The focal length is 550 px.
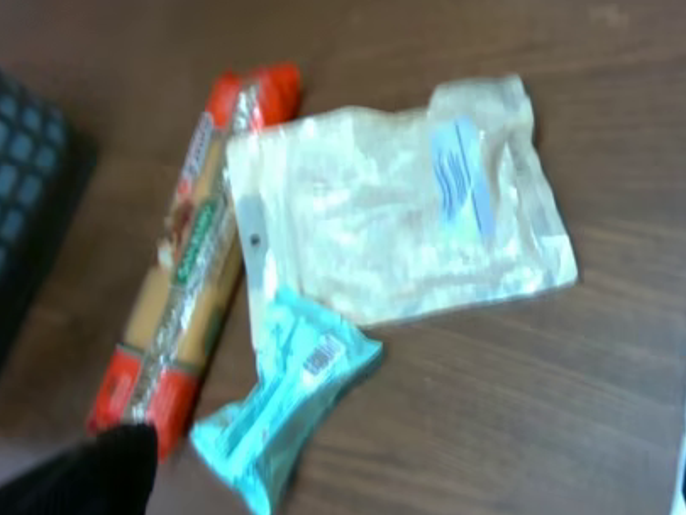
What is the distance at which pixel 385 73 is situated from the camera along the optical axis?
42.9 cm

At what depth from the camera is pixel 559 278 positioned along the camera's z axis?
290 millimetres

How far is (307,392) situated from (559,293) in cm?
15.9

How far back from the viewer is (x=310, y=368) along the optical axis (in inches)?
13.36

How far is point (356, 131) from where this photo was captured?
1.224 ft

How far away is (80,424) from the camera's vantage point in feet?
1.620

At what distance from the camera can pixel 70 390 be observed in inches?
20.31

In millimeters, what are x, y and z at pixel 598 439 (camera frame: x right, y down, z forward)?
(130, 93, 266)

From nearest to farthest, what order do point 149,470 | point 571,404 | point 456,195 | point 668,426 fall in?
point 149,470, point 668,426, point 571,404, point 456,195

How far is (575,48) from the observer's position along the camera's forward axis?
0.343 meters

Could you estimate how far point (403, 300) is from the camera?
0.339 m

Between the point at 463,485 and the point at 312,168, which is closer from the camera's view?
the point at 463,485

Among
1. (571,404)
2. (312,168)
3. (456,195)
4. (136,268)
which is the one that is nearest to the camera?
(571,404)

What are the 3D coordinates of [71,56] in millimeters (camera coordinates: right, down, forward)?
(-337, -254, 737)

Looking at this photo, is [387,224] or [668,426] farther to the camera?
[387,224]

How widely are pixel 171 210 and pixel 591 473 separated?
0.361m

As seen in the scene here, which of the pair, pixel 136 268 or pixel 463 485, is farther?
pixel 136 268

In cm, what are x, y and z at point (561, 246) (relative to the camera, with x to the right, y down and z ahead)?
(12.1, -0.6, 29.2)

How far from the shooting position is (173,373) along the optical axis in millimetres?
412

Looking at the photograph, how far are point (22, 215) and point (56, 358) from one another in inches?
5.56

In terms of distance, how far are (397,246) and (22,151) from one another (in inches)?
15.84

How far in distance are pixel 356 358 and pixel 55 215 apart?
405mm

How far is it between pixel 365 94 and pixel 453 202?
6.16 inches
